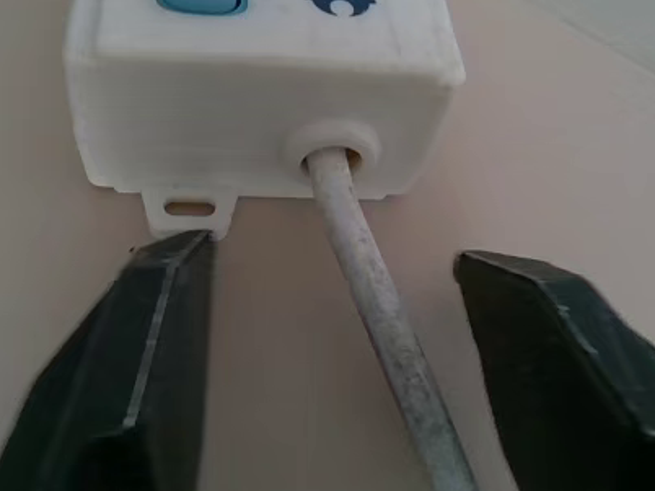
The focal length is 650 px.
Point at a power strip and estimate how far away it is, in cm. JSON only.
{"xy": [261, 23], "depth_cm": 9.5}
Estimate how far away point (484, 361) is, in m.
0.094
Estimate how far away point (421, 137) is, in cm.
10.6
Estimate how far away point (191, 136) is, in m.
0.101
